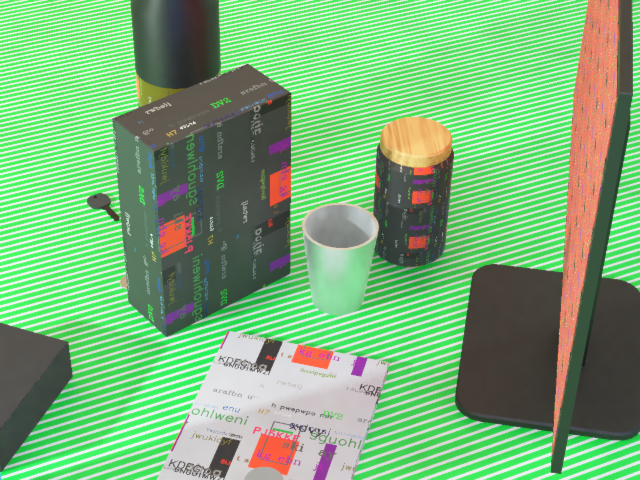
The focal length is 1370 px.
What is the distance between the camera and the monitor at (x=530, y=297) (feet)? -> 4.5
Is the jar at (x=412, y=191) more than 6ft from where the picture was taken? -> no
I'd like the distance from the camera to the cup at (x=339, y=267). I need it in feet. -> 4.3
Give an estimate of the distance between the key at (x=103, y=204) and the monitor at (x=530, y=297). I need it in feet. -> 1.5
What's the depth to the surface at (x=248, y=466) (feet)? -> 3.9
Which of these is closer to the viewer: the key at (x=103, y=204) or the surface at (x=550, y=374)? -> surface at (x=550, y=374)
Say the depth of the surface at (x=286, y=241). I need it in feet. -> 4.5
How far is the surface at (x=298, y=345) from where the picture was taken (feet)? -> 4.3
